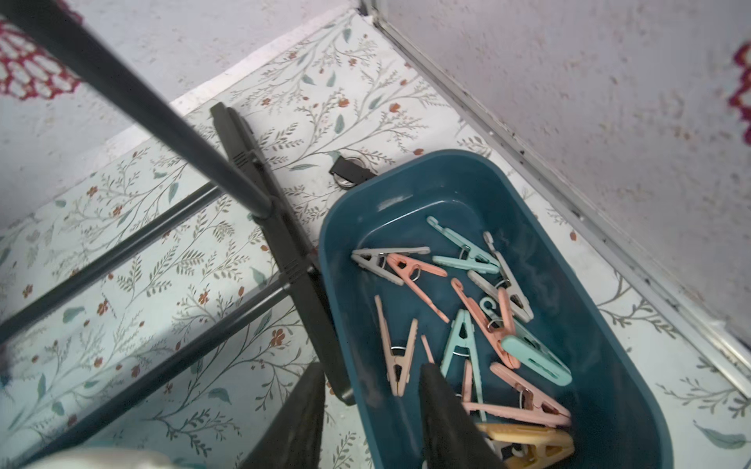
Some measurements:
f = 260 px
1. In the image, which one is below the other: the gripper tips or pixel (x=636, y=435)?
Pixel (x=636, y=435).
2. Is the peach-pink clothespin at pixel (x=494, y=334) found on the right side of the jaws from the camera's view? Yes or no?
Yes.
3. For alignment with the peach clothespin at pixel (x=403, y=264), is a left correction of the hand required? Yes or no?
No.
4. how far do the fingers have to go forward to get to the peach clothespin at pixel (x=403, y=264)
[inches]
6.2 in.
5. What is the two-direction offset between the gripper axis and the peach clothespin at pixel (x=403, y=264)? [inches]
1.1 in right; 2.3 in down.
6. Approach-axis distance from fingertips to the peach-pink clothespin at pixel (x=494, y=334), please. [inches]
3.8 in.
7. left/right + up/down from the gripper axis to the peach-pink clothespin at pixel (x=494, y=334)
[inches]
3.9 in right; 3.2 in down.
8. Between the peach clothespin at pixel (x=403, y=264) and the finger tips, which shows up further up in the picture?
The peach clothespin at pixel (x=403, y=264).
